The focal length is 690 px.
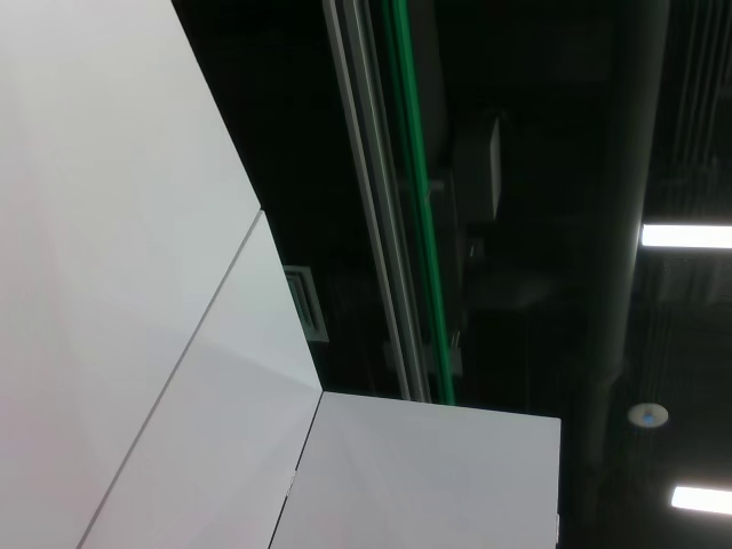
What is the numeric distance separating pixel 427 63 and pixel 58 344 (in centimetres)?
209.3

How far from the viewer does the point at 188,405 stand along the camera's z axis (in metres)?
0.78

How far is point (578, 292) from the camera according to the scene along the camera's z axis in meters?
3.26

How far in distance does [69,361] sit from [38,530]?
0.14 m

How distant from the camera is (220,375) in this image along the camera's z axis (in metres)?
0.84

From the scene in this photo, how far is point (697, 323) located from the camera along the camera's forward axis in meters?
3.52

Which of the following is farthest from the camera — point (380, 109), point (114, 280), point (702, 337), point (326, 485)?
point (702, 337)

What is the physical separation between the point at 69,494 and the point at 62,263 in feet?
0.65

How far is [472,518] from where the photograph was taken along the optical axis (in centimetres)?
99.7

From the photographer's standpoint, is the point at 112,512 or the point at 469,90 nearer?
the point at 112,512

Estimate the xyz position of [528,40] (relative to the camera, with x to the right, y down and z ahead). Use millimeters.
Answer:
(598, -835, 2469)

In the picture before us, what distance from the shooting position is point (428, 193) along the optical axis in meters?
2.59

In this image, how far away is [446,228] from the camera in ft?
9.32

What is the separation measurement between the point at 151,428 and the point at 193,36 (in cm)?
213.7

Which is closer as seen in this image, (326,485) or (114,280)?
(114,280)

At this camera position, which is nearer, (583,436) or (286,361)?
(286,361)

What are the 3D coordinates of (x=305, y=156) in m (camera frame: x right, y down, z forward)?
(-0.209, -0.483, 2.760)

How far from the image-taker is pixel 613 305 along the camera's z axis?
314.4 centimetres

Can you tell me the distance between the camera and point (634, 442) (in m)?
4.60

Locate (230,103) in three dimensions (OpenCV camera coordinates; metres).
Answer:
(-0.494, -0.673, 2.697)

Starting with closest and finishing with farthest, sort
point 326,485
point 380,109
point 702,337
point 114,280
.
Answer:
point 114,280
point 326,485
point 380,109
point 702,337

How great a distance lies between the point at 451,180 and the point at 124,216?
2.15 meters

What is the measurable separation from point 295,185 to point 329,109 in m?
0.41
